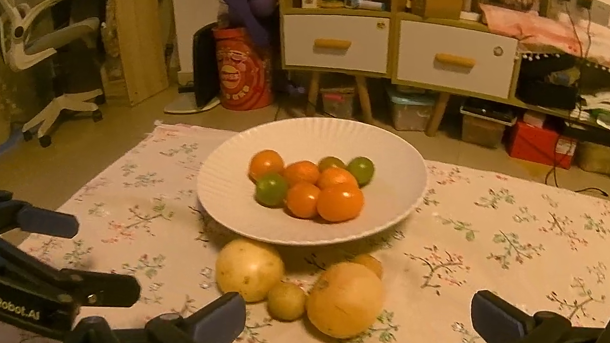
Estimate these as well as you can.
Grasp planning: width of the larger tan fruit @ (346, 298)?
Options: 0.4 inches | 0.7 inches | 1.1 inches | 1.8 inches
1.8 inches
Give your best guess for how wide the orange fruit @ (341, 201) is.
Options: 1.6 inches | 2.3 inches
1.6 inches
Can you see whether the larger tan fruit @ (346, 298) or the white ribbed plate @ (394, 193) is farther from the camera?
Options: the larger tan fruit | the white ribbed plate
the white ribbed plate
